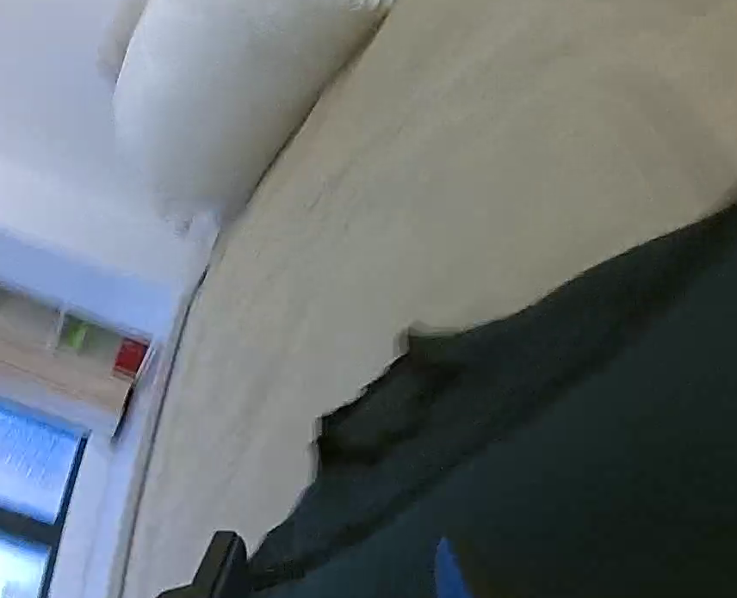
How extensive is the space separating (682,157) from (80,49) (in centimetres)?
214.4

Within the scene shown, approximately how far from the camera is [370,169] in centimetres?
56.8

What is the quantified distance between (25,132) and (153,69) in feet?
4.438

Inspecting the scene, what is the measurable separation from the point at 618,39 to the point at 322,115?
0.710m

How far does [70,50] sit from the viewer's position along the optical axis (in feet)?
5.518

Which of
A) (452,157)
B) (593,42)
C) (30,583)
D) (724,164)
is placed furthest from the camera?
(30,583)

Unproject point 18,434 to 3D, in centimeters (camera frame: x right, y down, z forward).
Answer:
(-170.5, 58.2, 212.1)

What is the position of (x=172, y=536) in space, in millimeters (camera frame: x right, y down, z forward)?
(-272, 320, 643)

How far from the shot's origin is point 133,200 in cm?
221.1

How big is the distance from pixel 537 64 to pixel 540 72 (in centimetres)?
1.4

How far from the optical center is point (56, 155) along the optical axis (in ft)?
6.540

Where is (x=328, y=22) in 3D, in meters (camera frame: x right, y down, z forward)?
(-0.067, -0.540, 0.926)

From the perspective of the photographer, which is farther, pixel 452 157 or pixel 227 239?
pixel 227 239

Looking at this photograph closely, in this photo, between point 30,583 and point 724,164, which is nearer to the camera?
point 724,164

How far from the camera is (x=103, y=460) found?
2255 millimetres

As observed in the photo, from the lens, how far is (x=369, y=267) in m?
0.457

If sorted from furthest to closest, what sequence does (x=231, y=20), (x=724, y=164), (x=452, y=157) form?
(x=231, y=20) > (x=452, y=157) > (x=724, y=164)

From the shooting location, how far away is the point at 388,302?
1.313 ft

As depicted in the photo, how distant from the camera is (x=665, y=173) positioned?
21.4cm

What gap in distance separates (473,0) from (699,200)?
0.457 m

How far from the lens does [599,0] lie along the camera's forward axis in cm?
31.2

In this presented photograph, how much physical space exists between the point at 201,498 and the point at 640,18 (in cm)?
65.7

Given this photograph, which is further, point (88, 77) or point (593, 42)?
point (88, 77)
